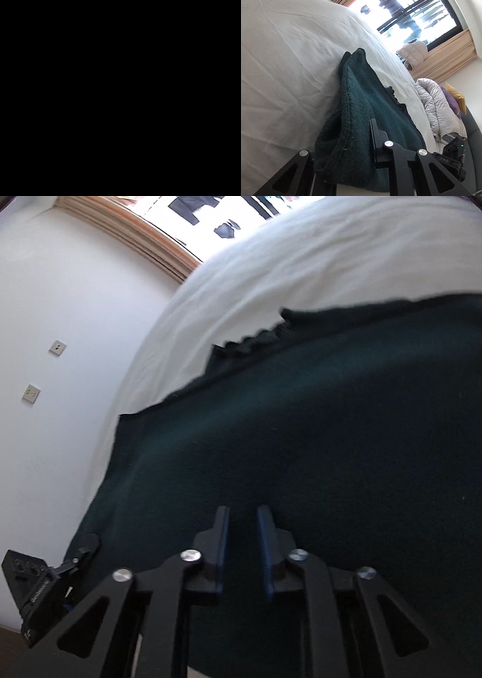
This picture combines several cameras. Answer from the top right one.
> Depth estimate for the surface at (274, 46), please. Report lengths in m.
I'd estimate 0.109 m.
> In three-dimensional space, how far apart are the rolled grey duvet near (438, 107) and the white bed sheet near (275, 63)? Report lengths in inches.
Around 50.5 in, point to point.
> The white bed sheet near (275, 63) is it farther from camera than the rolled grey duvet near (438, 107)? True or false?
False.
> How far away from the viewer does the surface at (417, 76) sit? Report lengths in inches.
Its depth is about 84.7 in.
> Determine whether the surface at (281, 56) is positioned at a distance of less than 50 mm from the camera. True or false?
False.
